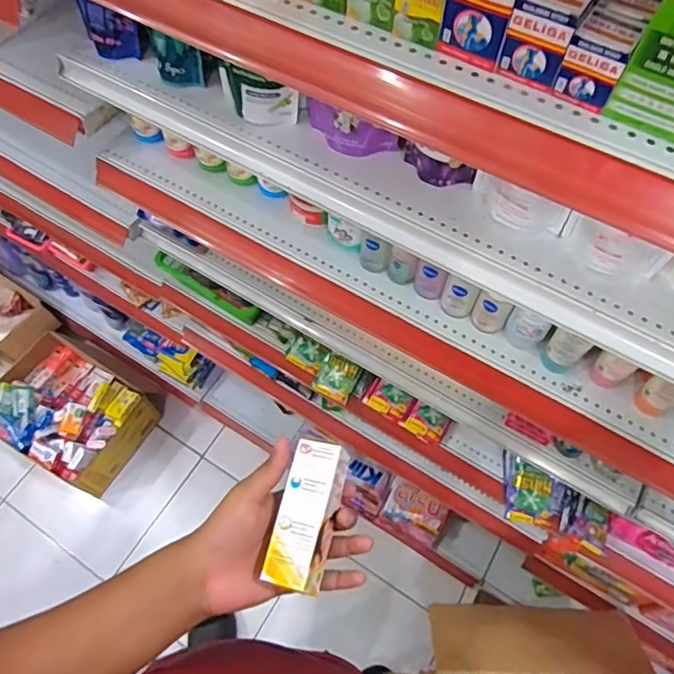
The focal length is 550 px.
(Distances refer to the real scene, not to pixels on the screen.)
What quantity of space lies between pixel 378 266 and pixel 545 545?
2.286 feet

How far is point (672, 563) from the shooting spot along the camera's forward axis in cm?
85.9

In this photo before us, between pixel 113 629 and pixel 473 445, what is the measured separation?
66.9 cm

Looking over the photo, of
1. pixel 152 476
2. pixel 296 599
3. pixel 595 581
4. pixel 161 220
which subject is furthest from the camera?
pixel 152 476

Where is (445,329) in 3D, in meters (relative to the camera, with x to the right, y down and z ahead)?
(0.131, -0.010, 0.674)

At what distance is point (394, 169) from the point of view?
57.7 centimetres

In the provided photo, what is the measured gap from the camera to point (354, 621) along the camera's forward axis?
145.5 centimetres

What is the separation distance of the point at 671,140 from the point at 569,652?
789 mm

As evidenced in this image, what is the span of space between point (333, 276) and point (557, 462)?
41.4 centimetres

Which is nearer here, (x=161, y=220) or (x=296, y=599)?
(x=161, y=220)

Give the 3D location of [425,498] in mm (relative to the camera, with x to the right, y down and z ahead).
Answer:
(220, 401, 1407)

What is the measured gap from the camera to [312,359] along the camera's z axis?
1013 millimetres

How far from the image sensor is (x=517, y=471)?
921mm

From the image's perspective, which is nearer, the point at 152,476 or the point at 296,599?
the point at 296,599

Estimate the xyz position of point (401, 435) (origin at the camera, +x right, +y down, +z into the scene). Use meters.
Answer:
(0.113, 0.173, 0.986)

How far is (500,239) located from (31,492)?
1565 millimetres

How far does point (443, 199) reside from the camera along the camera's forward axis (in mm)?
564

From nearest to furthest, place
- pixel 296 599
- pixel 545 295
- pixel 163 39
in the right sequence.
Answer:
pixel 545 295 < pixel 163 39 < pixel 296 599

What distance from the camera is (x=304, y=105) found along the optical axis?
617 millimetres

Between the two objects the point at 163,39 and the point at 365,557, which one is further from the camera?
the point at 365,557

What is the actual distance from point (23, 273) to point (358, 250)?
4.561 ft

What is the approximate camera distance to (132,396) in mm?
1490

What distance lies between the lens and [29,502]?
1.578 m
